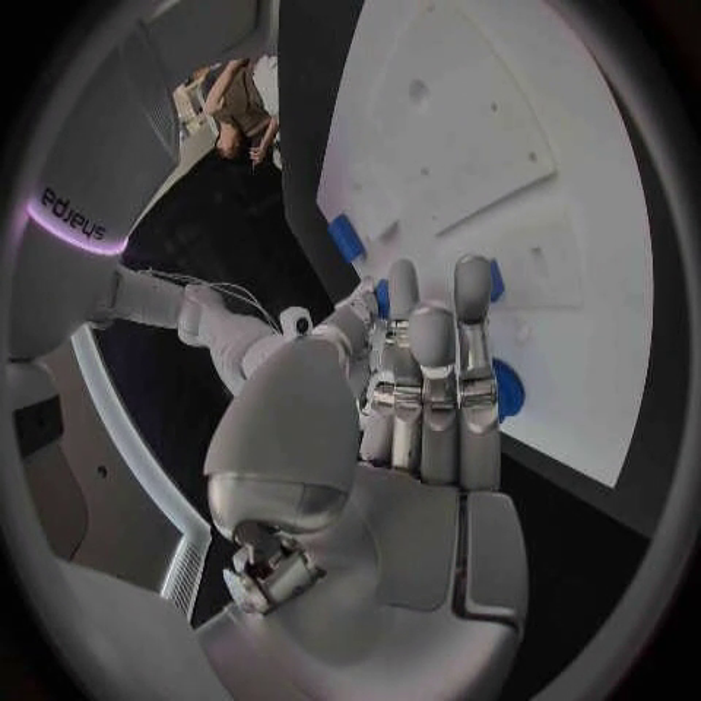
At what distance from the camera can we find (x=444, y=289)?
7.33 inches

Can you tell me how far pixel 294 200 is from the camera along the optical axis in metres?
0.432

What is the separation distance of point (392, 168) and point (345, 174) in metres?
0.087

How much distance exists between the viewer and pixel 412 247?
0.195m

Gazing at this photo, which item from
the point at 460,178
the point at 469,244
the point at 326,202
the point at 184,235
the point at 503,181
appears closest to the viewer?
the point at 503,181

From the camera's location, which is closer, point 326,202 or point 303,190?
point 326,202

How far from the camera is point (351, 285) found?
42.8 cm

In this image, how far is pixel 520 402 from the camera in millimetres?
149

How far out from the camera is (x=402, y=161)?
0.449ft

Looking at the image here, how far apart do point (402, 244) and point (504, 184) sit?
0.132 m

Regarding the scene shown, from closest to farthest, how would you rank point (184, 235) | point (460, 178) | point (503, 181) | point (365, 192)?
point (503, 181) < point (460, 178) < point (365, 192) < point (184, 235)

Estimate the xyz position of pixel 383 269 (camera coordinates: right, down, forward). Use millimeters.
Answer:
(43, -92, 271)

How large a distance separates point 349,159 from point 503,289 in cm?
19.3

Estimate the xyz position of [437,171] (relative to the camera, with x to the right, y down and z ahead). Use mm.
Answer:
(62, -106, 117)

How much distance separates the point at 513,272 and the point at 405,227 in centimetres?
11.5

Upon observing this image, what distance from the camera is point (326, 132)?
195 mm

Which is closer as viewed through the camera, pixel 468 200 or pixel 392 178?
pixel 468 200

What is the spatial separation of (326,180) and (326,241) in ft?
0.514

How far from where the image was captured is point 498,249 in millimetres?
112

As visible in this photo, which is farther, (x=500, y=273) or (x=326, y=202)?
(x=326, y=202)

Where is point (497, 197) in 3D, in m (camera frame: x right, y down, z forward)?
(0.091, -0.077, 0.091)

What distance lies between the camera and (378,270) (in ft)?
0.934

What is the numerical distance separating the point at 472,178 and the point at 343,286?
39.1 centimetres
